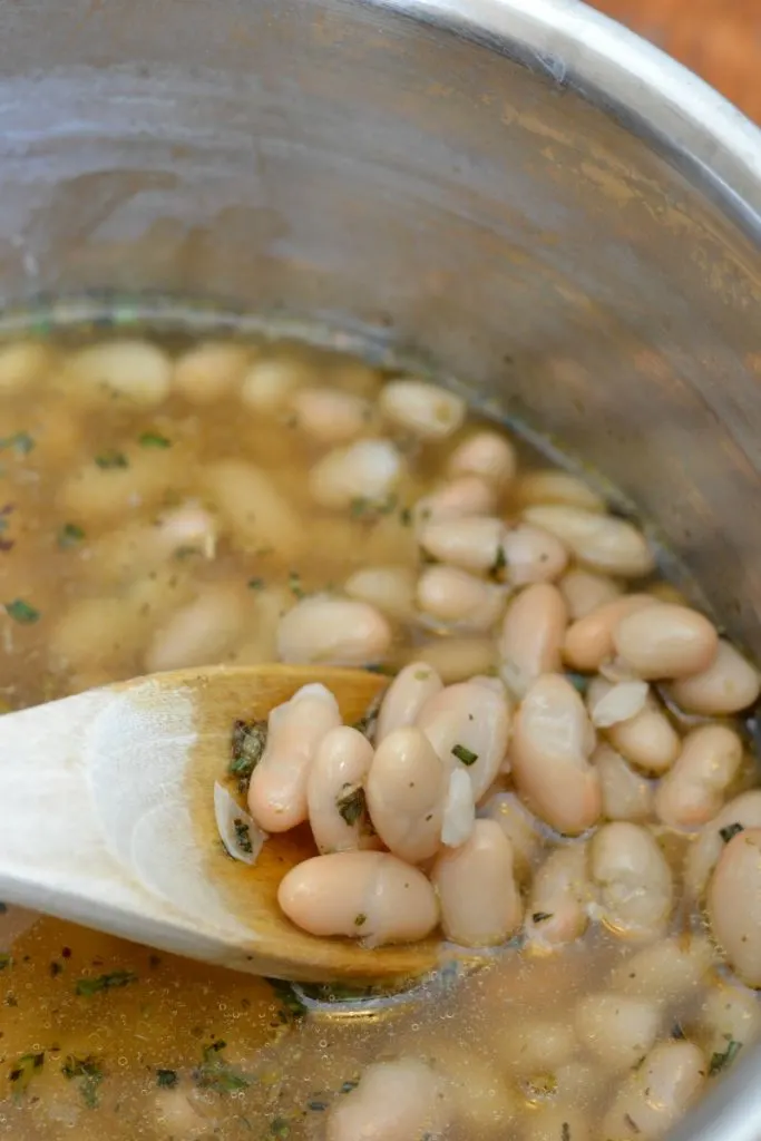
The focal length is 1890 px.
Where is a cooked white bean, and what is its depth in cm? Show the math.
Position in the image: (556, 756)
Edge pixels: (542, 678), (571, 835)
Apparent span = √((571 - 542)² + (835 - 678)²) = 160 px
Actual span ≈ 1.5 cm
Depth = focal length · actual span / apparent span = 1890 · 1.5 / 160 = 17.7 cm
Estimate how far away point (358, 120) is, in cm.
19.3
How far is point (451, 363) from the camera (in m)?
0.217
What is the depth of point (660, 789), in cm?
18.5
